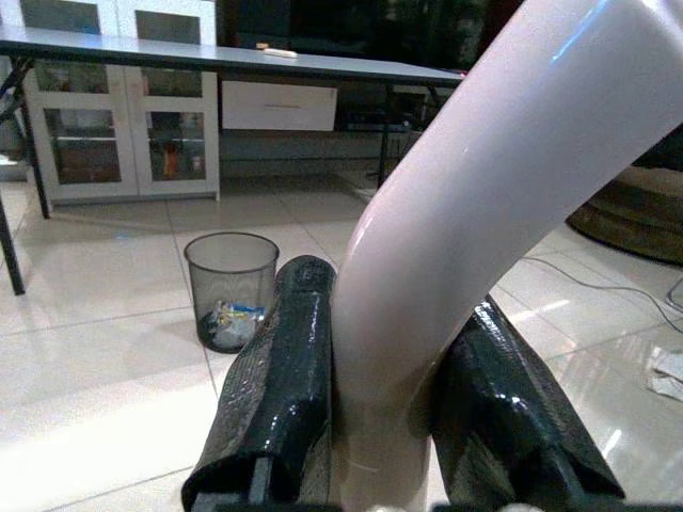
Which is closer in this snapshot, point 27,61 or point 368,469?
point 368,469

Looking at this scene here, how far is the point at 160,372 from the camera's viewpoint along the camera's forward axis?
975mm

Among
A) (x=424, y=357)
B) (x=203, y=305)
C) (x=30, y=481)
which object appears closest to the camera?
(x=424, y=357)

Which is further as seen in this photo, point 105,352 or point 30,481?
point 105,352

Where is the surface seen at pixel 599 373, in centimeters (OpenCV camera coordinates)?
(68.1, 32.1, 113.6)

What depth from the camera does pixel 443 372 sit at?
2.60 inches

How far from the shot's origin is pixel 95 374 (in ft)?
3.12

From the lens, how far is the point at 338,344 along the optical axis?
0.07 m

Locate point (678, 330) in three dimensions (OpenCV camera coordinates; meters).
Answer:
(1.059, 0.244, 1.353)

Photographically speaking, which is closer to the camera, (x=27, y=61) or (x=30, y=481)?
(x=30, y=481)

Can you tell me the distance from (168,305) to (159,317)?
5.6 centimetres

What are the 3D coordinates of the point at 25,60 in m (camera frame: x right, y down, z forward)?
(-0.810, -0.492, 1.098)

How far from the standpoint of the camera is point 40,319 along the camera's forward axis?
3.559 ft

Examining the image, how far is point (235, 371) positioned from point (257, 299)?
0.98 metres

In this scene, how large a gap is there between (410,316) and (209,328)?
103.4cm

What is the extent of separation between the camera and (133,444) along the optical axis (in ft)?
2.69

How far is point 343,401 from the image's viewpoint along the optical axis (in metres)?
0.07

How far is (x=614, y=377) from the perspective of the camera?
1130mm

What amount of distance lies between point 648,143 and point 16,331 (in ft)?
4.25

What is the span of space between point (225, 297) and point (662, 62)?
3.201ft

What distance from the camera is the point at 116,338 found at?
1056 mm

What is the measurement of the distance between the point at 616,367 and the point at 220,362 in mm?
1044

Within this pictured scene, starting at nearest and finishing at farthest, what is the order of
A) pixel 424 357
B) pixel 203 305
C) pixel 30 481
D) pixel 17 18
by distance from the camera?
pixel 424 357 → pixel 30 481 → pixel 203 305 → pixel 17 18
